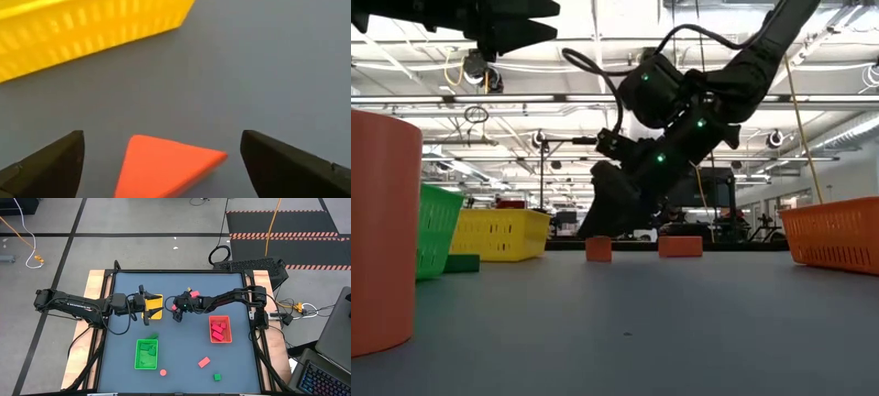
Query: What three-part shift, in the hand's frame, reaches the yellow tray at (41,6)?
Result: 0.050 m left, 0.053 m up and 0.017 m forward
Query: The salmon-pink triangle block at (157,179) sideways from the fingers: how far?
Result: 0.003 m left
